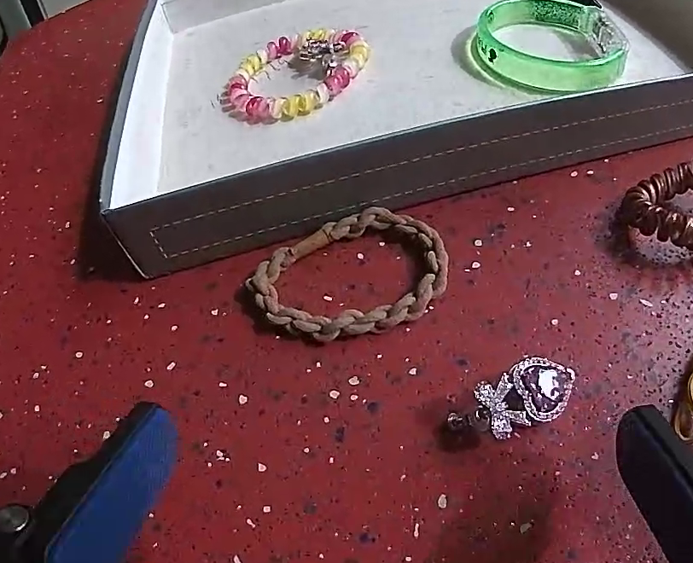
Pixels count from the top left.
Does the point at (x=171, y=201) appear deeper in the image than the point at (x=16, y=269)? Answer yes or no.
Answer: No.
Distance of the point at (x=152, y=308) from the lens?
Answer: About 17.6 centimeters.
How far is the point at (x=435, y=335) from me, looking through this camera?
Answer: About 15.3 centimeters.
